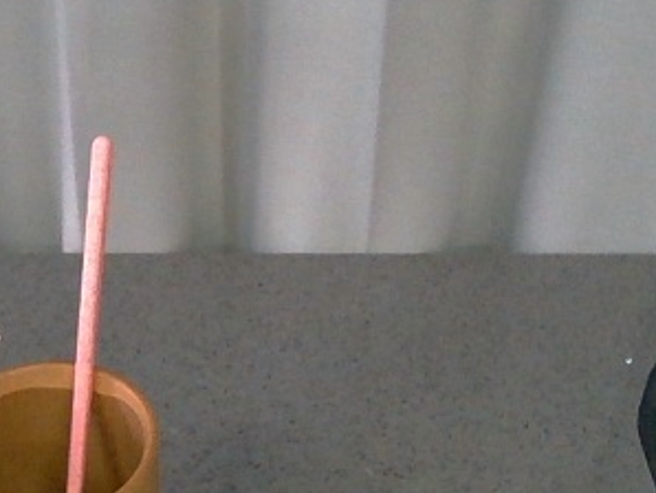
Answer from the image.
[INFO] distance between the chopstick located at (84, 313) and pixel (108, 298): 272 mm
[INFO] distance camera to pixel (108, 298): 578 mm
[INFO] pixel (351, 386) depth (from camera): 530 mm
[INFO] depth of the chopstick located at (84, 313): 313 mm
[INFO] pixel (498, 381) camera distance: 548 mm
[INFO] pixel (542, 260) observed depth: 657 mm
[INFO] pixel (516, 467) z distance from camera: 489 mm
